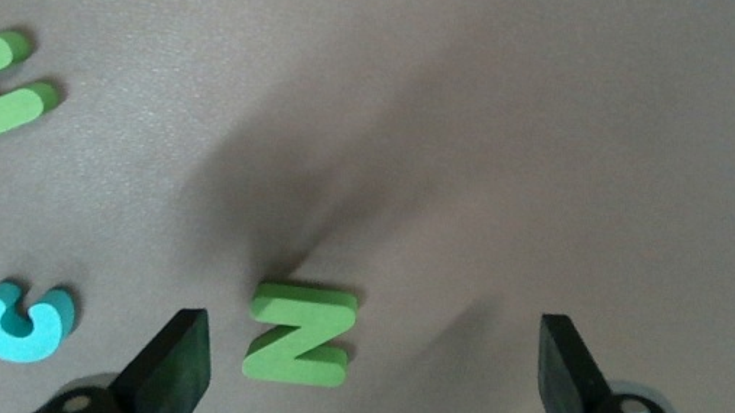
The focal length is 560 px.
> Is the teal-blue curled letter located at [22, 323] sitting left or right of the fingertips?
Left
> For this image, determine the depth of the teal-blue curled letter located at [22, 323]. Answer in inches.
Around 6.6 inches
